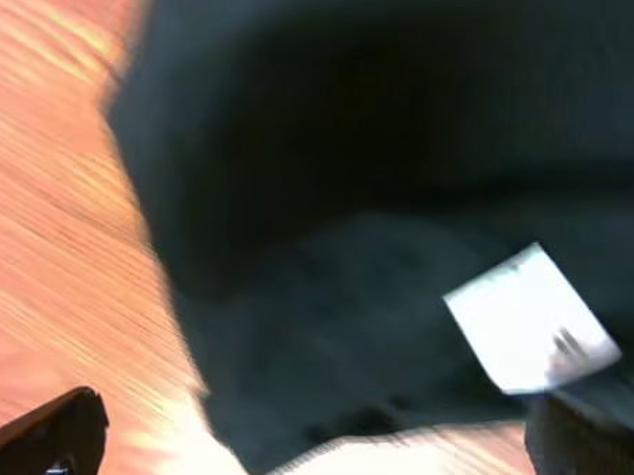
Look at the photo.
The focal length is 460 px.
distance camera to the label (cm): 15.4
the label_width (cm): 3.9
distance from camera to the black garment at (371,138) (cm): 15.6
